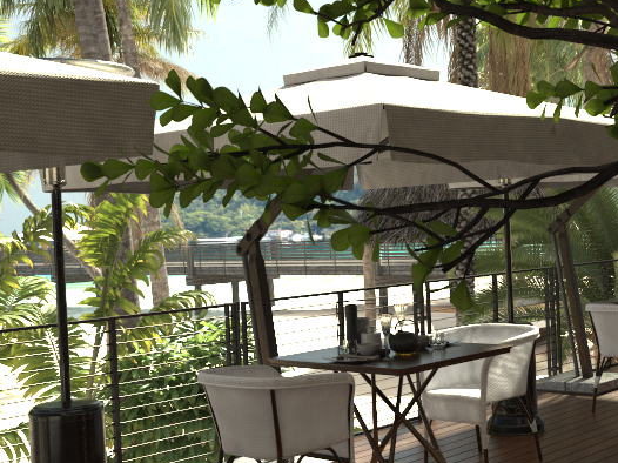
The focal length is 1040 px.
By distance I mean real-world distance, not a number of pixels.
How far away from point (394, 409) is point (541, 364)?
18.6 metres

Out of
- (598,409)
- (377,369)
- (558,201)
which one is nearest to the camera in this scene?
(558,201)

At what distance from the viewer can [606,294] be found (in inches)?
369

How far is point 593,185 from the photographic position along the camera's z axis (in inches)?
27.9

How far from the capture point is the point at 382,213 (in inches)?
31.0

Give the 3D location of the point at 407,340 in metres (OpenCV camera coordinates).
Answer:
(0.50, 0.56, 5.30)

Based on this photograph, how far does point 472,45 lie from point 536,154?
1093 cm

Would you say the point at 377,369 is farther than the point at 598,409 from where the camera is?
No

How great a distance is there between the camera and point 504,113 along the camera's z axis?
436 cm

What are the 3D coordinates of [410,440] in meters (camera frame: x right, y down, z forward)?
(0.67, 1.37, 6.78)

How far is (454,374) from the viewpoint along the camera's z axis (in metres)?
6.16

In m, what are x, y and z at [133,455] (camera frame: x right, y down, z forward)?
(-1.93, 2.48, 11.78)

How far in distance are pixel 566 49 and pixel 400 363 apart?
44.1 m

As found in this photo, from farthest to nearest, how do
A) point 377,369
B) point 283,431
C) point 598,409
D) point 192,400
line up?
point 192,400
point 598,409
point 377,369
point 283,431

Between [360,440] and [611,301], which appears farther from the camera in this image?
[611,301]

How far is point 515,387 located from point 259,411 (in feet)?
6.00

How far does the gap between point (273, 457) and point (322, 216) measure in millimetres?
3934

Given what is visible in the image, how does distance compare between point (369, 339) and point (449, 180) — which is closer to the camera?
point (369, 339)

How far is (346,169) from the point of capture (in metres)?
0.82

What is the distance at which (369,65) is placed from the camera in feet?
16.7

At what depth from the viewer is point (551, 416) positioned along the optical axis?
7.27 meters

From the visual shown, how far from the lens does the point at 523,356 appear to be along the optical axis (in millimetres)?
5816

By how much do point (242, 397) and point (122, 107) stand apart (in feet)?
6.33
